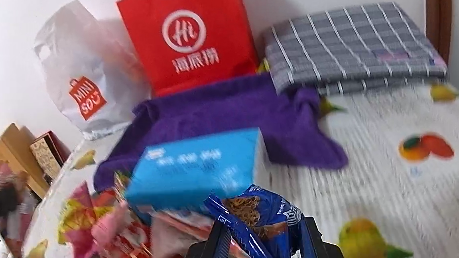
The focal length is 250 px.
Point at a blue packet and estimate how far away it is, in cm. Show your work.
Location: (261, 219)
Edge pixels: (242, 248), (292, 204)
Apparent size = √((292 − 242)² + (248 − 204)²) = 67 px
Physical size ≈ 3.1 cm
Distance from the camera = focal length × physical size ÷ apparent size = 250 × 3.1 ÷ 67 = 11.6 cm
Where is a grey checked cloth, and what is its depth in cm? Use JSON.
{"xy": [369, 46], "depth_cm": 41.7}
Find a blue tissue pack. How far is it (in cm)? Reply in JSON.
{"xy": [176, 174], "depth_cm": 24.4}
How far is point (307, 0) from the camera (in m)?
0.460
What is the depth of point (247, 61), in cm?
44.8
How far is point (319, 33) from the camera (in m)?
0.461
